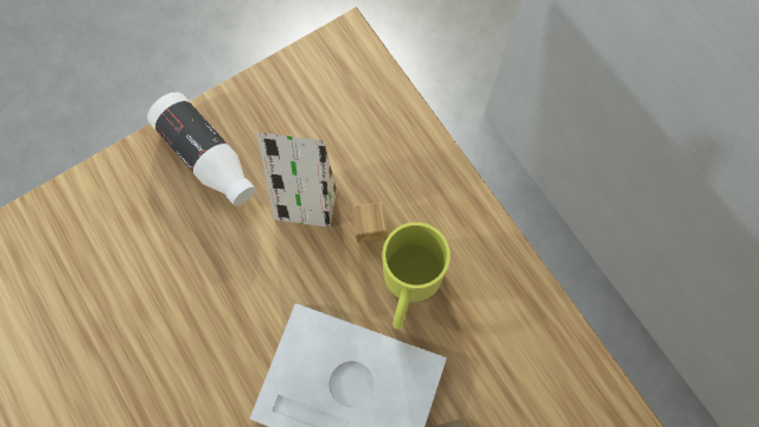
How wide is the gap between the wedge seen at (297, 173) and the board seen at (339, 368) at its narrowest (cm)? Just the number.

9.2

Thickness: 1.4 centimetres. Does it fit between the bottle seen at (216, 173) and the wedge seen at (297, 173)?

yes

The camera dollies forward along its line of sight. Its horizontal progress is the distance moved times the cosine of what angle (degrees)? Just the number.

74

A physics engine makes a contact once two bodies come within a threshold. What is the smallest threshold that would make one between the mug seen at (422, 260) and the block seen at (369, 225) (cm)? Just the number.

1.5

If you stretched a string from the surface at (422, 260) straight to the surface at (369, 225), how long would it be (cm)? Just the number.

7.2

